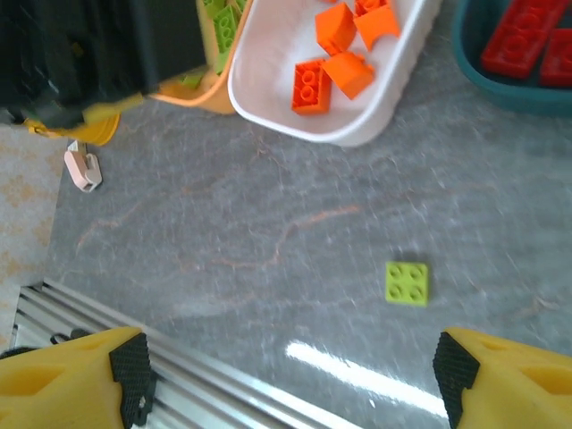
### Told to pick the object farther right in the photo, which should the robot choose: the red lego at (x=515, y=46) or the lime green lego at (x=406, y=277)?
the red lego

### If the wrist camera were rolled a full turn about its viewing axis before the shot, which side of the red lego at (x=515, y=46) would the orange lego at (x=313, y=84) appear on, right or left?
left

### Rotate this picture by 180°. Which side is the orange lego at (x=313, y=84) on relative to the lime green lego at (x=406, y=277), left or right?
right

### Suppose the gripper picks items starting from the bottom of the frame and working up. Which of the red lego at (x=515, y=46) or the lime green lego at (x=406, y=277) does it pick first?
the lime green lego

